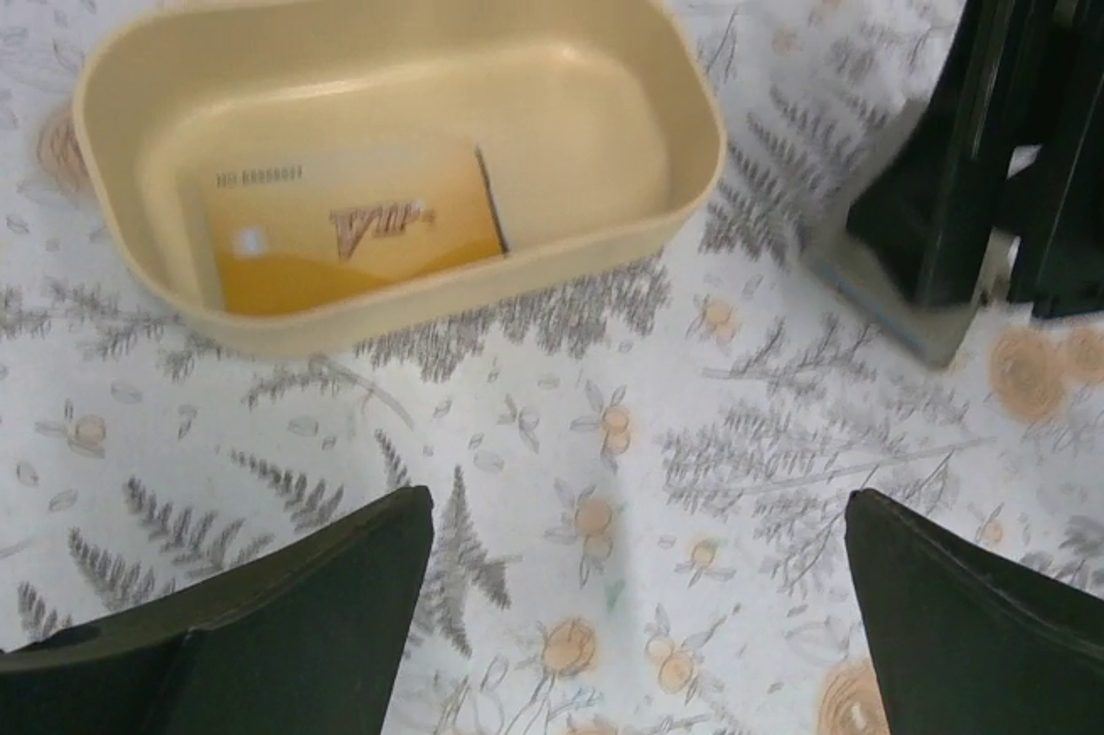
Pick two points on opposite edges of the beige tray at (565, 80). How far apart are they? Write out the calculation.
True size ≈ 18.5 cm
Opposite edges: (93, 184), (720, 167)
Size in the image = √((720 - 93)² + (184 - 167)²) = 627 px
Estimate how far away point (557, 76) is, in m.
0.288
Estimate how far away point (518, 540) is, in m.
0.245
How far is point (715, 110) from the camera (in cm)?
25.3
